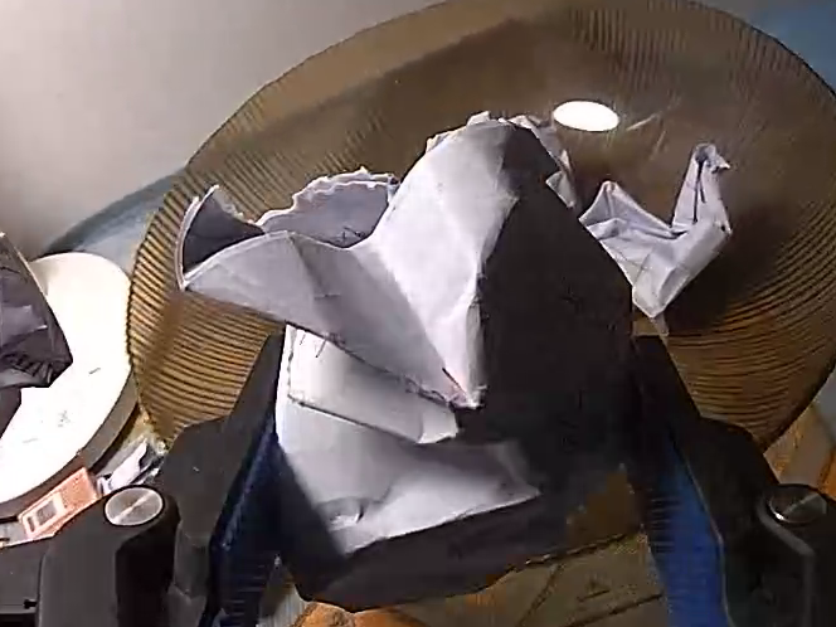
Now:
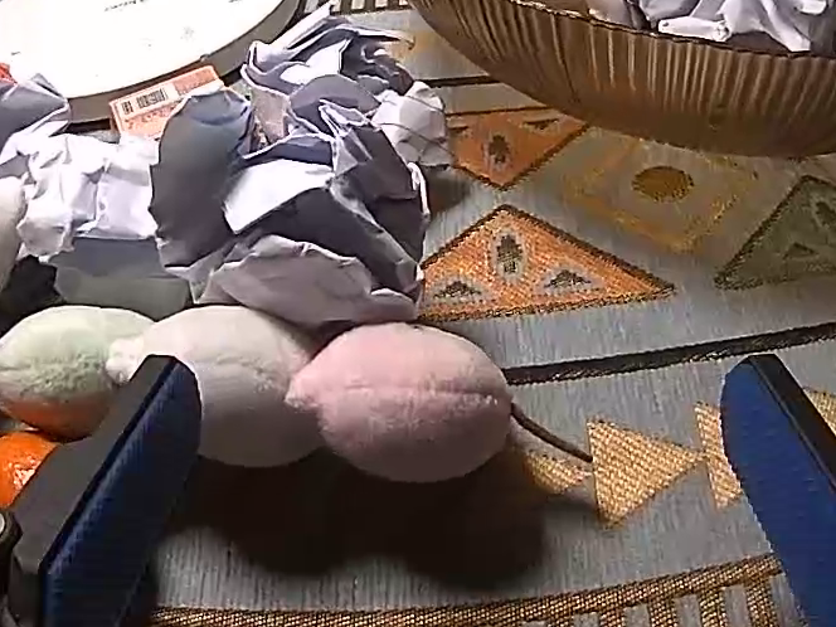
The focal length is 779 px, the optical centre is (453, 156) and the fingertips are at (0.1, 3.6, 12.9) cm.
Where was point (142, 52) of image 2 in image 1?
[31, 451]
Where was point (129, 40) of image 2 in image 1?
[17, 444]
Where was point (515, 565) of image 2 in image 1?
out of view
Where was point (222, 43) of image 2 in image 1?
[91, 431]
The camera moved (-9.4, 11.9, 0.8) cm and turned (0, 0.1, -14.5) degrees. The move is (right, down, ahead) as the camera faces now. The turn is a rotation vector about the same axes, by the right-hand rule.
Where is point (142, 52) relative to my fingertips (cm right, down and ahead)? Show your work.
Match in image 1: (31, 451)
Lens distortion: too large to triangulate
Depth ≈ 28.5 cm
Right of the camera ≈ -12.1 cm
Down from the camera ≈ -4.1 cm
From the fingertips = (right, down, depth) - fingertips = (-12.1, -4.1, 28.5) - (0.1, 3.6, 12.9) = (-12.2, -7.7, 15.6) cm
Is that point where the fingertips would close? no
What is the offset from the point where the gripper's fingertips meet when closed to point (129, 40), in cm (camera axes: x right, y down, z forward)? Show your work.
Match in image 1: (17, 444)
Lens distortion: too large to triangulate
Depth ≈ 29.3 cm
Right of the camera ≈ -13.1 cm
Down from the camera ≈ -4.7 cm
From the fingertips = (right, down, depth) - fingertips = (-13.1, -4.7, 29.3) - (0.1, 3.6, 12.9) = (-13.2, -8.3, 16.4) cm
Is that point where the fingertips would close? no
